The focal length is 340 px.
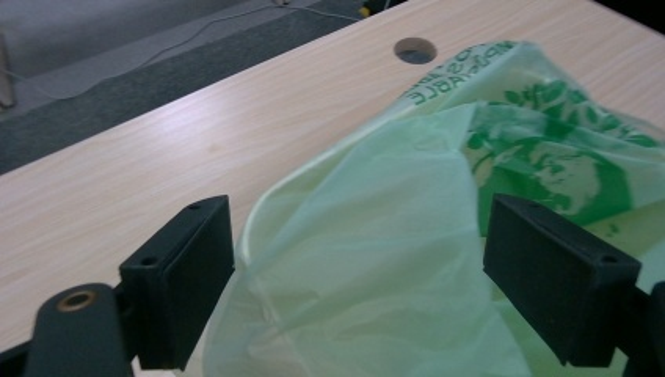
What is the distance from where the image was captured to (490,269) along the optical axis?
97 millimetres

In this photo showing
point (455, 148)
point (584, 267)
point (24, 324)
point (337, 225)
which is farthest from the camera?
point (24, 324)

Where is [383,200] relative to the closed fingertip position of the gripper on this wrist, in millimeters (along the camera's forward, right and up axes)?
(17, 10, 3)

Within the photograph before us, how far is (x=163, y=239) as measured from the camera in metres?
0.07

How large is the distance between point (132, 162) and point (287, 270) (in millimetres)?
276

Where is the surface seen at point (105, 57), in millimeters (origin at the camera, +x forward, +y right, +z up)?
(1419, -952, 554)

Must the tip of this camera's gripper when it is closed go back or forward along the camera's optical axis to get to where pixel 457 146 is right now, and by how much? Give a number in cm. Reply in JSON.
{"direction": "forward", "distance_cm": 3.5}

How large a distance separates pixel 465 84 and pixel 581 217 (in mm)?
80

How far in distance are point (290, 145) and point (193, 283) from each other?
10.10 inches

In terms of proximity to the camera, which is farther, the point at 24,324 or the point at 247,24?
the point at 247,24

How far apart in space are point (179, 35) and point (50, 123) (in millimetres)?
619

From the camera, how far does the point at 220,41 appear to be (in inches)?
57.49

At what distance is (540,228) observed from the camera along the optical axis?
77 mm

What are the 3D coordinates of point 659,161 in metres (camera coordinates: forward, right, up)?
(0.130, 0.126, 0.011)

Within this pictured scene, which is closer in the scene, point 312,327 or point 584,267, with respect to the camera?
point 584,267

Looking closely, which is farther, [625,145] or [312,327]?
[625,145]

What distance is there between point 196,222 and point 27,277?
10.98 inches

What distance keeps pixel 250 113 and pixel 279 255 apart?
0.871ft

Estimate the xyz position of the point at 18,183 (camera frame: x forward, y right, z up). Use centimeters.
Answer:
(30.8, -28.7, 0.6)

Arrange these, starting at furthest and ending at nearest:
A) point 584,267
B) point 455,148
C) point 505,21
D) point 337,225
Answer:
point 505,21
point 455,148
point 337,225
point 584,267

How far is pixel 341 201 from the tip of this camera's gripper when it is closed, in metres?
0.01

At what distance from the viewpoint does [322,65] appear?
38.4 centimetres

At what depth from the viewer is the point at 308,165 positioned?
0.13 meters

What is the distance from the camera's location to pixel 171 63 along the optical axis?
1.39 metres

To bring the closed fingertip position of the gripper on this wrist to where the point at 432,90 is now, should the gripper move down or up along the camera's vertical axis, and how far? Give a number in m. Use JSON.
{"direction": "up", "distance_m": 0.052}

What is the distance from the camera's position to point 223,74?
1.35 meters

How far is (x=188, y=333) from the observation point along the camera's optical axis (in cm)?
7.4
